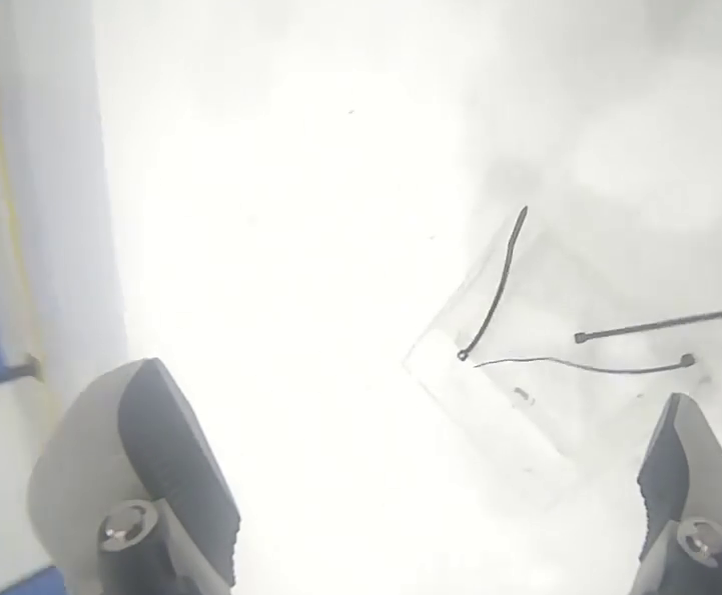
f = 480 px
The photo places the spot at (126, 185) at a depth of 16.8 inches.
The z-distance from the camera to the spot at (280, 549) is 15.5 inches.
The camera depth at the spot at (192, 235) is 14.9 inches.
The camera is separated from the spot at (204, 63) by 13.1 inches.
The actual distance between the spot at (435, 161) and the spot at (453, 534) is close to 8.3 inches.
Between the spot at (704, 432) and the spot at (435, 161), the nearer to the camera turns out to be the spot at (704, 432).
From the viewpoint of this photo, the spot at (453, 534) is 10.6 inches away.
